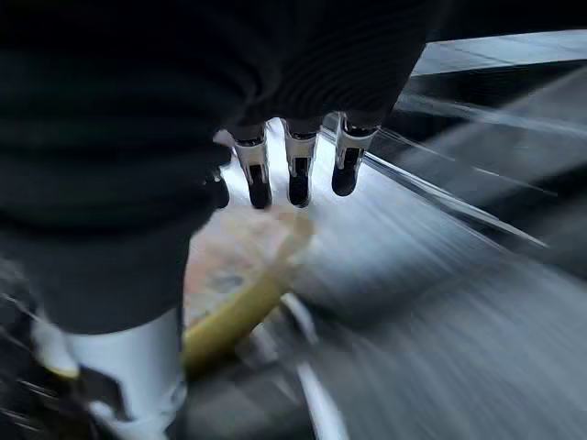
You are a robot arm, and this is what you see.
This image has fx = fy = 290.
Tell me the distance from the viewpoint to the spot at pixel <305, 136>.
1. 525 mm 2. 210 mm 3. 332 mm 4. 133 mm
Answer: 4.
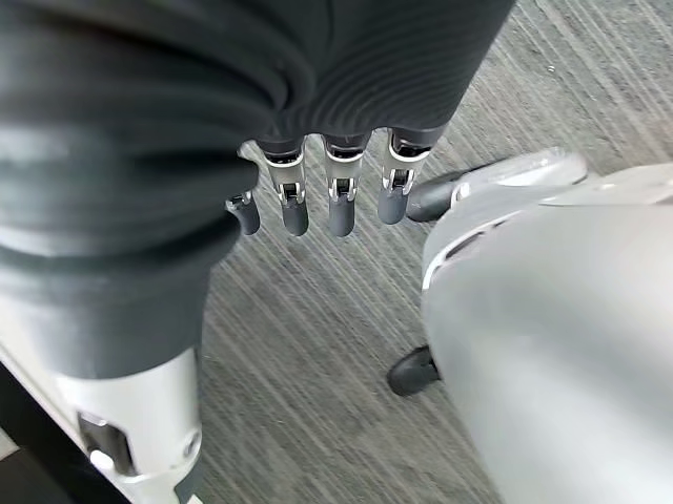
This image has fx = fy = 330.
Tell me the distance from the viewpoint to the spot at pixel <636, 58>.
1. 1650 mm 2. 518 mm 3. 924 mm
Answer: 2.
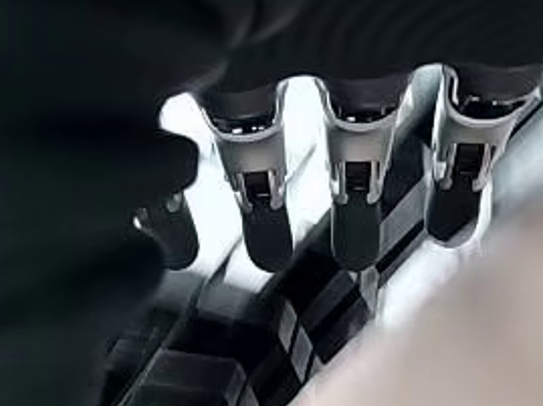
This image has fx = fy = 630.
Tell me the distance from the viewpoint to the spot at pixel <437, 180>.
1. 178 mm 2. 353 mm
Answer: 1.
